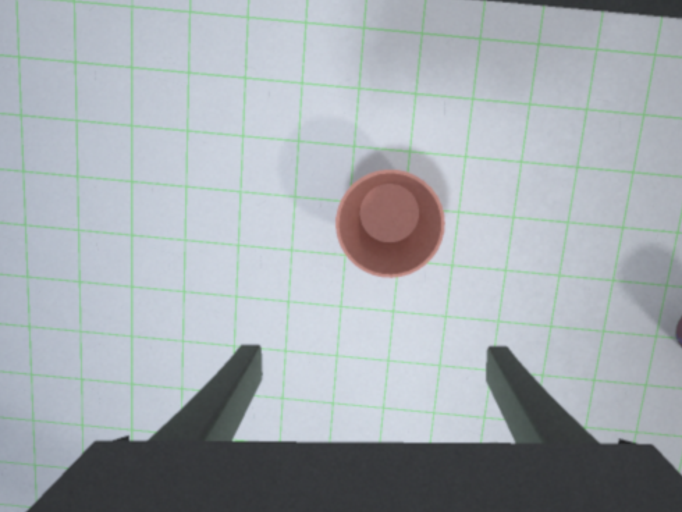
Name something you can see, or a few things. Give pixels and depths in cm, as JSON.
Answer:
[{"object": "cup", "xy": [390, 223], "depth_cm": 49.2}]

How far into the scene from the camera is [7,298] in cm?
54.8

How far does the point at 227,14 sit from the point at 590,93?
34.6 cm

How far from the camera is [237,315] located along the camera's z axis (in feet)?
1.738

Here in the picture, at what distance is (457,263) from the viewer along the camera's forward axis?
1.634 ft

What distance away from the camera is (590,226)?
1.570 ft

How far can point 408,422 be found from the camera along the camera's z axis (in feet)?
1.766

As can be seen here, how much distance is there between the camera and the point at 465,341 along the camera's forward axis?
514 mm

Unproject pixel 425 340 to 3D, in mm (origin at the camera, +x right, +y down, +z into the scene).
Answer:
(88, 87, 518)

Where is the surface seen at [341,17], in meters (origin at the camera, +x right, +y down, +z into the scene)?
(0.001, -0.220, 0.460)

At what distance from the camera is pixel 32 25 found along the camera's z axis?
48.7 cm

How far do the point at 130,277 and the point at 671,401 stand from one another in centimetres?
57.7

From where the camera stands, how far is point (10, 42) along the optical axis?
0.492 meters
